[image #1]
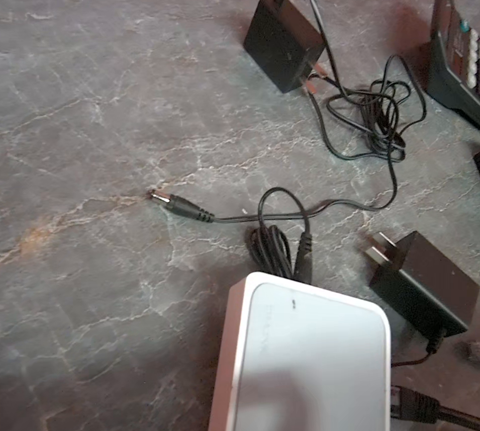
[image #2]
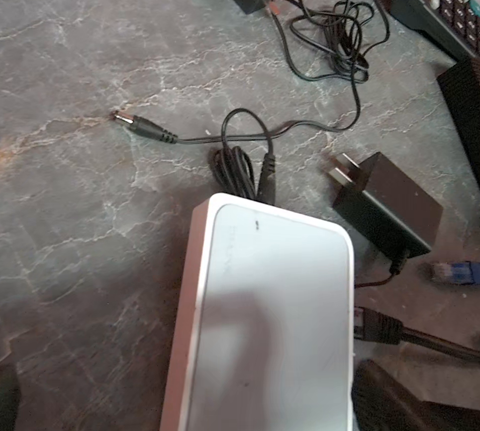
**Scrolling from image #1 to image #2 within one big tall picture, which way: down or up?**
Down.

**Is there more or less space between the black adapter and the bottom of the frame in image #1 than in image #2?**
Less.

